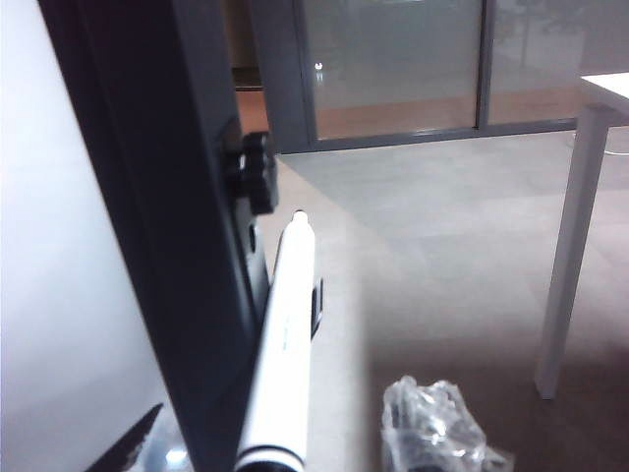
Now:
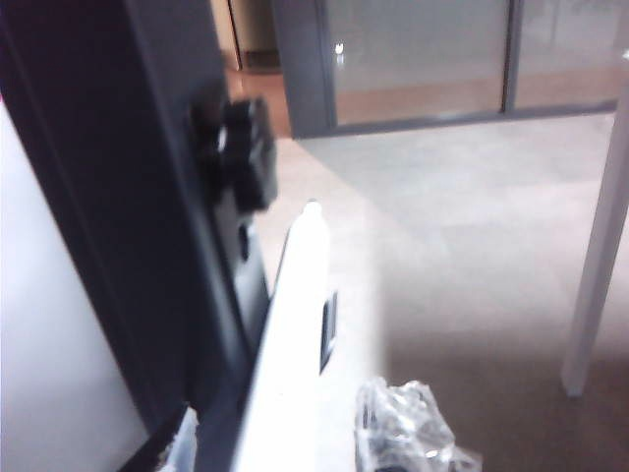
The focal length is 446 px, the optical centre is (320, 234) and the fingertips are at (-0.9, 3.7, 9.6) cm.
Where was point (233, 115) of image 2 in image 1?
[250, 144]
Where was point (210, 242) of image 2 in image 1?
[233, 235]
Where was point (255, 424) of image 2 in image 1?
[266, 379]
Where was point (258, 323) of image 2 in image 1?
[263, 304]
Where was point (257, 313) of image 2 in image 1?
[261, 295]
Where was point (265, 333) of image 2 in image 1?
[268, 312]
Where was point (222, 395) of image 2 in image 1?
[240, 355]
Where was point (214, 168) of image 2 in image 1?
[236, 182]
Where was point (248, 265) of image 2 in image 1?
[255, 256]
